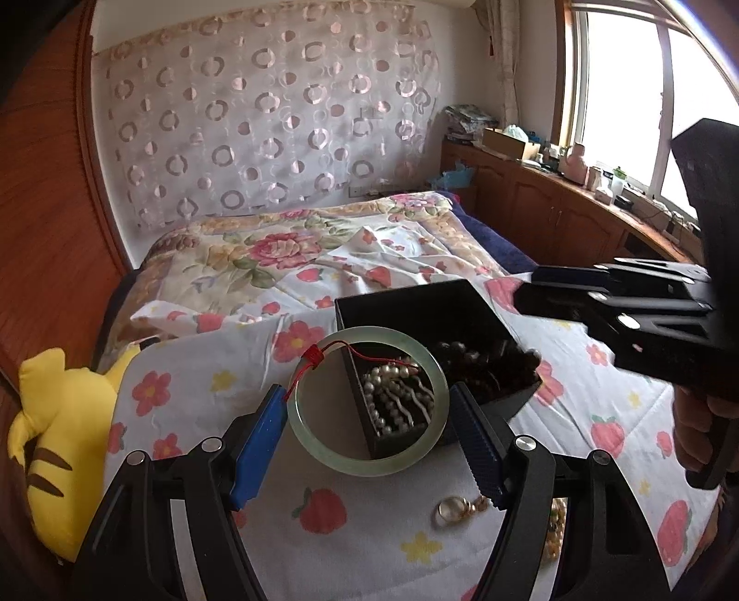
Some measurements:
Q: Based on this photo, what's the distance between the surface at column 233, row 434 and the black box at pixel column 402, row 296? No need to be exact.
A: 19 cm
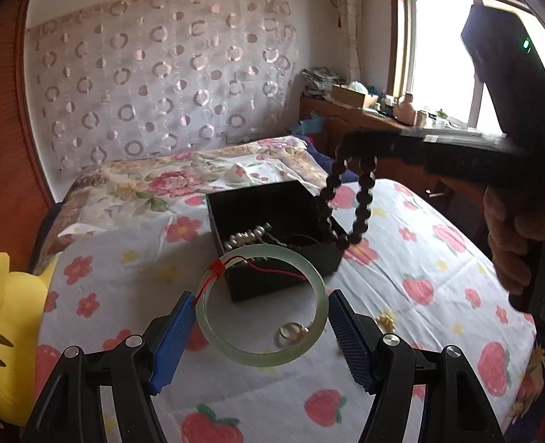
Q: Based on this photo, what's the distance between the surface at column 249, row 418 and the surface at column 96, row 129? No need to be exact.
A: 209 cm
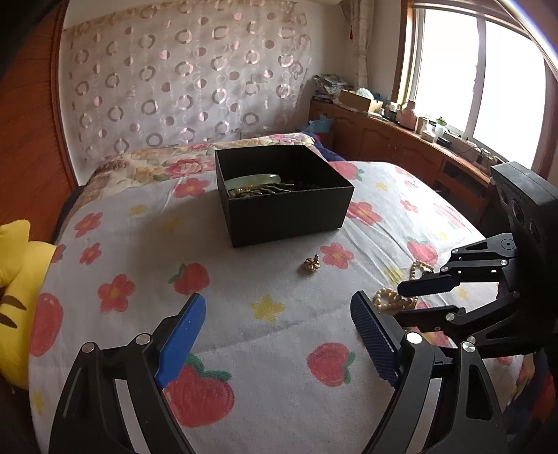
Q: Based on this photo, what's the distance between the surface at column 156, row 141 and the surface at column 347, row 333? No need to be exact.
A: 208 cm
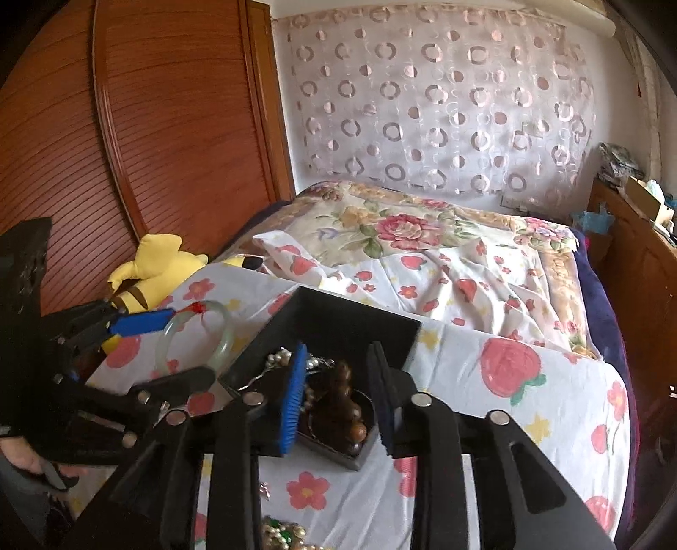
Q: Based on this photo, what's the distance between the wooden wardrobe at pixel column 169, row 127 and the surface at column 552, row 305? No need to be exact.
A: 135 cm
